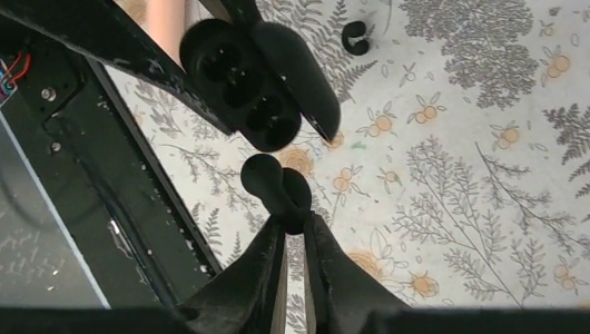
how about the glossy black earbud located at (276, 185), is it farther than 58 millimeters from the camera yes
Say the depth of the surface at (418, 285). (Unit: millimeters) 385
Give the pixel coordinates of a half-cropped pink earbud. not in the image
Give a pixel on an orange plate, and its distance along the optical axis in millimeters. orange plate not visible
Tell me how far into the scene the surface at (197, 68) sits, measured from the camera. (Unit: millimeters) 161
